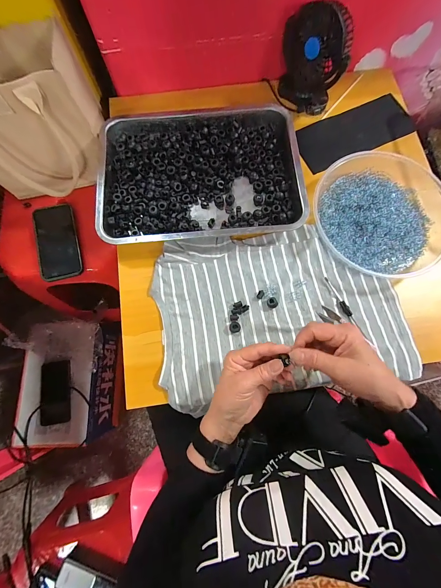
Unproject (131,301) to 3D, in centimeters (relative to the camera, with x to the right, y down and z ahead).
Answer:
(-14.7, 1.2, 43.0)

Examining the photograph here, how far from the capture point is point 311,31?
0.423 m

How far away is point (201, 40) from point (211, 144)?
0.178 m

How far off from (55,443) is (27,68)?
0.835 metres

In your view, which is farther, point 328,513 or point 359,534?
point 328,513

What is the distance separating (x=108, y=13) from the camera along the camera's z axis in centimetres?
41.4

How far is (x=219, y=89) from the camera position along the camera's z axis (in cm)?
53.4

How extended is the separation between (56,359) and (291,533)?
755 mm

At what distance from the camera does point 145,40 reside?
0.450 meters

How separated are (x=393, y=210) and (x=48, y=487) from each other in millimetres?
1210

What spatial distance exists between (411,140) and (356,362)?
0.496m

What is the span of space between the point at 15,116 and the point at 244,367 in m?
0.516

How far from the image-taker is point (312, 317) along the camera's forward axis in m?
0.420

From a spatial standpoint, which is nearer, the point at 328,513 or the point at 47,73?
the point at 328,513

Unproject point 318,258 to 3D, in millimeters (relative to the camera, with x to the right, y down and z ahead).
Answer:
(168, -61, 444)

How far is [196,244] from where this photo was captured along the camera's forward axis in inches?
17.66

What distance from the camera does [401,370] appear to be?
0.399m

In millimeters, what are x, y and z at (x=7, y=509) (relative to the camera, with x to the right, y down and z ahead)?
(-693, 700, 845)

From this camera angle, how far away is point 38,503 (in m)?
0.810

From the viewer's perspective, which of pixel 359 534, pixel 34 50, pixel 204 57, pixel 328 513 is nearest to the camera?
pixel 359 534

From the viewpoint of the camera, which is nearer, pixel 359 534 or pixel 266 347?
pixel 359 534

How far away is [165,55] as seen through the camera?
47.4cm

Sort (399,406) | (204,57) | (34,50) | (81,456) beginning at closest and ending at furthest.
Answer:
(399,406), (34,50), (204,57), (81,456)
